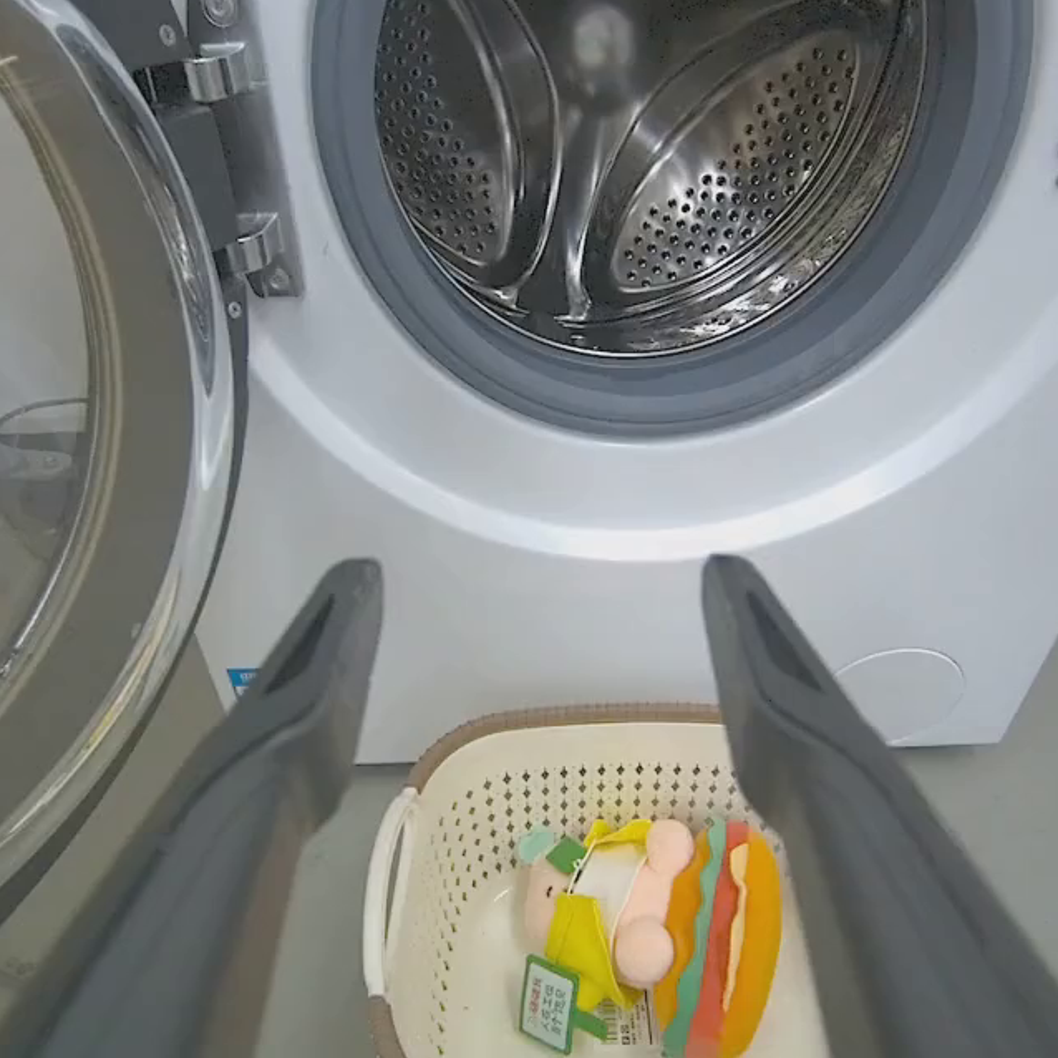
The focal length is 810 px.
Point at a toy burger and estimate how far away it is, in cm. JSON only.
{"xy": [652, 899], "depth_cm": 48.8}
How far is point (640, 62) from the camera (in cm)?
69.7
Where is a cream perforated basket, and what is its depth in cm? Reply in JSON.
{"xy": [562, 766], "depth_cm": 54.0}
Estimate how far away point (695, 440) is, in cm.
48.9
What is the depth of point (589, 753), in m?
0.535
